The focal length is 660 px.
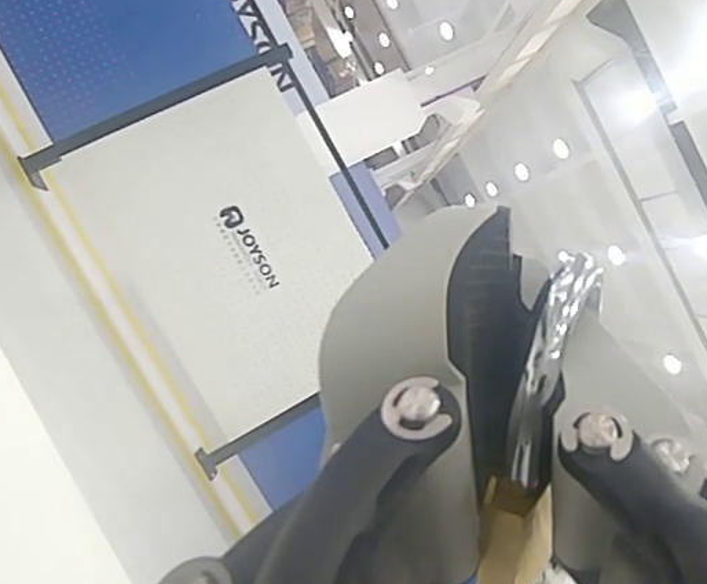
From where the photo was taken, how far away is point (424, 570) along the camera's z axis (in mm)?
94

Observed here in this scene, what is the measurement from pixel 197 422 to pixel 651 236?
4493mm

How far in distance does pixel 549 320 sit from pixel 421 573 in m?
0.044

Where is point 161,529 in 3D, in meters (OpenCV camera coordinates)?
(-0.662, 0.838, 2.574)

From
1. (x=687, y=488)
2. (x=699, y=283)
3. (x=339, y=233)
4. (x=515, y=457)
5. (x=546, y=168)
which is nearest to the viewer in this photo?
(x=687, y=488)

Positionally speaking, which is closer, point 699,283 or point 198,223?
point 198,223

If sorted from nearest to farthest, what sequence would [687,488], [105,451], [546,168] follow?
1. [687,488]
2. [105,451]
3. [546,168]

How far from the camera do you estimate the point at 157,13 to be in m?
3.169

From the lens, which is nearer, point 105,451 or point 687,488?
point 687,488

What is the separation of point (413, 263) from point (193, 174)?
10.153 ft

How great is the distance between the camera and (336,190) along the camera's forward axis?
3.103m

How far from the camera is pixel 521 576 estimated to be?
115 millimetres

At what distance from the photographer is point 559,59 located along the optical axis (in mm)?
5892

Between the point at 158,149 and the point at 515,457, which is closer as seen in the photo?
the point at 515,457

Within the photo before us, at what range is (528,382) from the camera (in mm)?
106

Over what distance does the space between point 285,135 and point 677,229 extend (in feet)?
12.864

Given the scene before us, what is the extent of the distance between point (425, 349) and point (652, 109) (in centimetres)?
567.0

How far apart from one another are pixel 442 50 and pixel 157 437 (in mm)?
5585

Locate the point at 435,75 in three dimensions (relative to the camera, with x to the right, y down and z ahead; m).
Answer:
(0.805, -2.205, 6.645)

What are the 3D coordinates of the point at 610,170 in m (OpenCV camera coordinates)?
(2.399, -1.165, 5.903)

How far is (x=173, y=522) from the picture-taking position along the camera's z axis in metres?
2.700

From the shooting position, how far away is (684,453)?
0.280ft

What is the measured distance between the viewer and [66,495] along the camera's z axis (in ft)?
1.963
